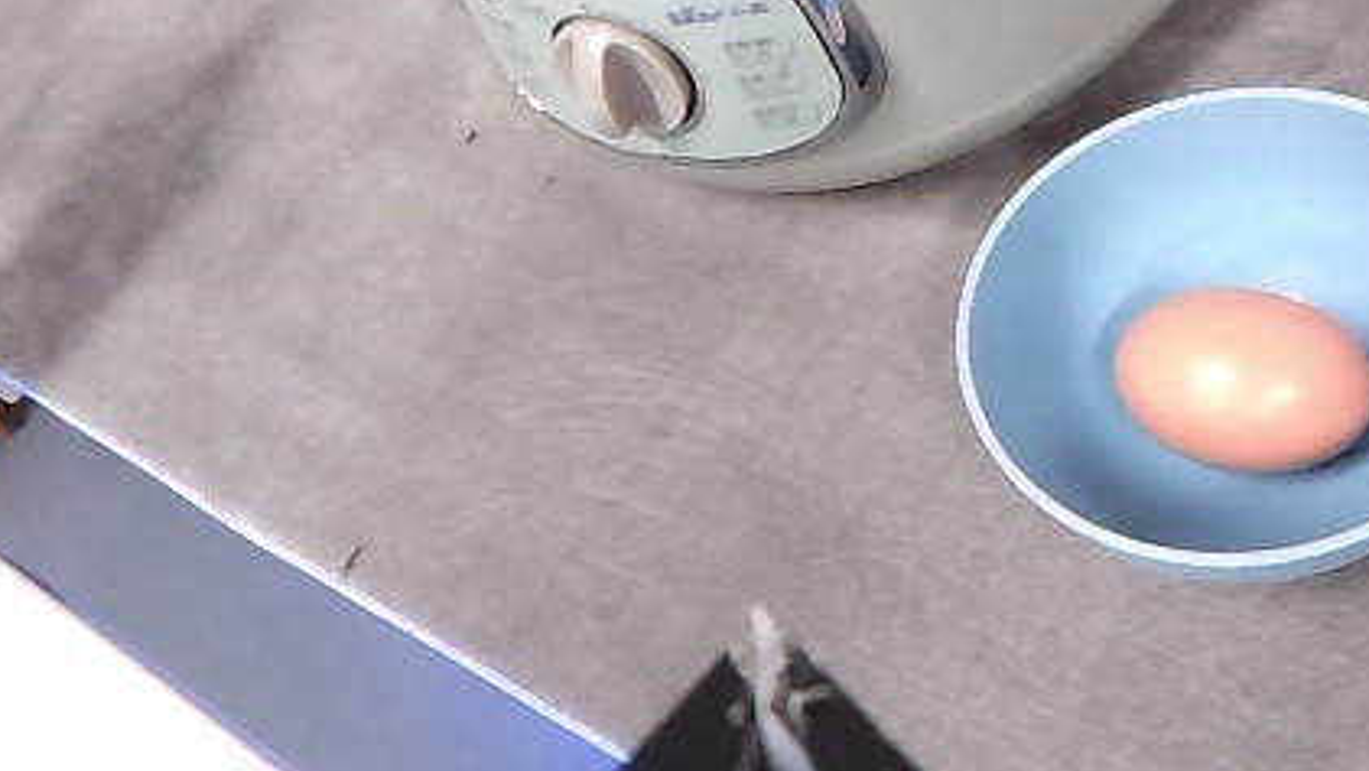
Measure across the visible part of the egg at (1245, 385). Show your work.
Real size ~ 4.1 cm
Endpoints: (1245, 291), (1245, 470)
Size in the image = 470 - 291 = 179 px
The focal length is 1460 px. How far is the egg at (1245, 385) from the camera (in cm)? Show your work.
Depth = focal length * real size / size in the image = 1460 * 4.1 / 179 = 33.4 cm
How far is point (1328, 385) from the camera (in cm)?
32.5
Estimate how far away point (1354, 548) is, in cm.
28.6
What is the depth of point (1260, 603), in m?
0.34
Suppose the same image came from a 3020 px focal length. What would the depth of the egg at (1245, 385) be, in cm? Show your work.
Depth = focal length * real size / size in the image = 3020 * 4.1 / 179 = 69.2 cm
